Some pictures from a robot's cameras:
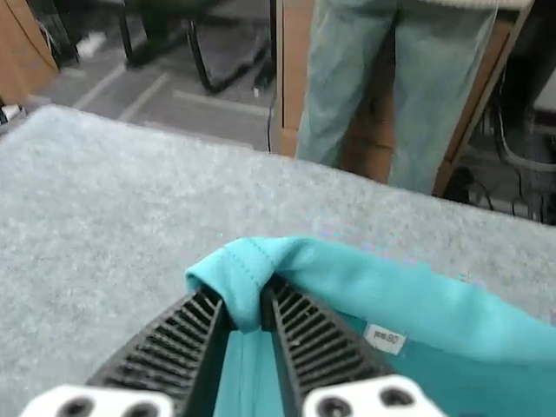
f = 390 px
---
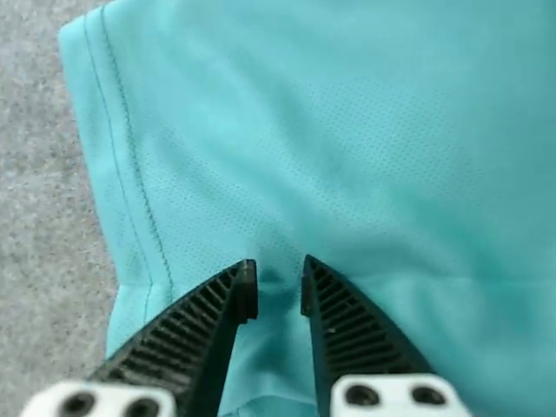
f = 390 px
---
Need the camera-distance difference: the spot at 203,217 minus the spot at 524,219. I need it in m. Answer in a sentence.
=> The offset in depth of the spot at 203,217 relative to the spot at 524,219 is 0.022 metres.
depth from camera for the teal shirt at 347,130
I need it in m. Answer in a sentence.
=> The range from the camera to the teal shirt at 347,130 is 0.123 metres.
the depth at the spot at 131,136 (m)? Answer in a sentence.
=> The spot at 131,136 has a depth from the camera of 0.140 metres.
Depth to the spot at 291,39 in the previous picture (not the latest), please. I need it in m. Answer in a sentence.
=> The z-distance from the camera to the spot at 291,39 in the previous picture (not the latest) is 1.019 metres.
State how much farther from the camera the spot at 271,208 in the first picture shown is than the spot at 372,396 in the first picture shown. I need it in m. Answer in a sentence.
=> The difference in camera distance, the spot at 271,208 in the first picture shown minus the spot at 372,396 in the first picture shown, is 0.285 metres.
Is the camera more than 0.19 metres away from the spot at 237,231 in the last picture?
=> No.
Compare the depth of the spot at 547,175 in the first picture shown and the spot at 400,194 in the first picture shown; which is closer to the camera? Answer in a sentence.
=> Of the spot at 547,175 in the first picture shown and the spot at 400,194 in the first picture shown, the camera is closer to the spot at 400,194 in the first picture shown.
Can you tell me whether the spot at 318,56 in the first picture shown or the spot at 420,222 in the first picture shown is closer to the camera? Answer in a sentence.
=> Looking at the spot at 318,56 in the first picture shown and the spot at 420,222 in the first picture shown, what sits nearer the lens is the spot at 420,222 in the first picture shown.
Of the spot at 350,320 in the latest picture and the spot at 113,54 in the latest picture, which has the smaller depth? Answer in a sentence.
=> Between the spot at 350,320 in the latest picture and the spot at 113,54 in the latest picture, the one that comes first in depth is the spot at 350,320 in the latest picture.
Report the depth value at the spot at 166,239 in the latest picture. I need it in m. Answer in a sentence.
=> The estimated depth of the spot at 166,239 in the latest picture from the camera is 0.136 metres.
